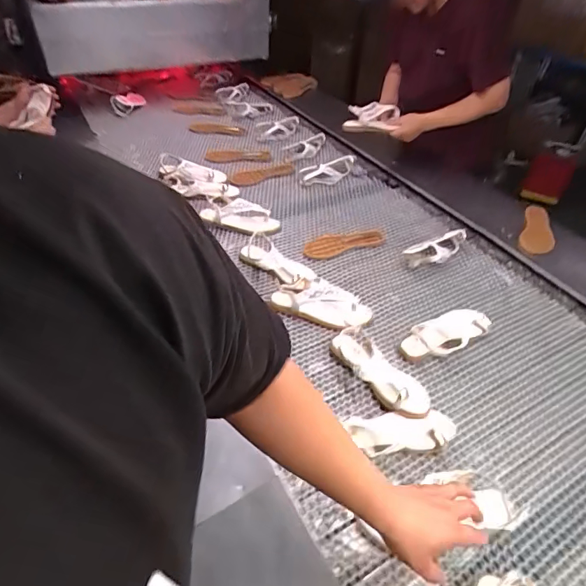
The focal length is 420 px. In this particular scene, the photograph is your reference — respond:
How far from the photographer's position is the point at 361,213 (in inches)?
57.47

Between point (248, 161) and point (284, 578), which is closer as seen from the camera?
point (284, 578)

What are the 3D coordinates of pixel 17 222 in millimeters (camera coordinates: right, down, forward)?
(-92, -24, 140)

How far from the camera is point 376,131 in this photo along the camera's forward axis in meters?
1.501

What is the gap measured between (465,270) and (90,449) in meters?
1.079

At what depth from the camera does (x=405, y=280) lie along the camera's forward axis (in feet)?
3.535

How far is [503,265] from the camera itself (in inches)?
44.21

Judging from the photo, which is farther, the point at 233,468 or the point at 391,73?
the point at 391,73

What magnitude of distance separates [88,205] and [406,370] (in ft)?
2.659

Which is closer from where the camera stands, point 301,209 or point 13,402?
point 13,402

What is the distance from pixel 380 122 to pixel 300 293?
809 millimetres

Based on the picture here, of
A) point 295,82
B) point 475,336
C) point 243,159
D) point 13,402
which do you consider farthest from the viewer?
point 295,82

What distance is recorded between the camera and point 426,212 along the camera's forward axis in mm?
1313

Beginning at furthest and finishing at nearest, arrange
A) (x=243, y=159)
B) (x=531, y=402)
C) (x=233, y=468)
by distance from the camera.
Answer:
(x=243, y=159)
(x=531, y=402)
(x=233, y=468)

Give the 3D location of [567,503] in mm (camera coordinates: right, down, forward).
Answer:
(449, 343, 680)

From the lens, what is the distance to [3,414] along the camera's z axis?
0.135 meters

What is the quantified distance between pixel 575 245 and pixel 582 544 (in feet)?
2.932

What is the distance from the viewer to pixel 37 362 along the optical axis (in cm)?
14.3

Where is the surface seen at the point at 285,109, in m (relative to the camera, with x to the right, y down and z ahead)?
(-0.038, -0.942, 2.136)

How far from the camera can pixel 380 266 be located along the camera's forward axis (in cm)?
114.8

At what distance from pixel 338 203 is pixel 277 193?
226 millimetres

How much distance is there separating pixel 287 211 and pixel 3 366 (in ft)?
4.685

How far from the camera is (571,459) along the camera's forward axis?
73.5 centimetres
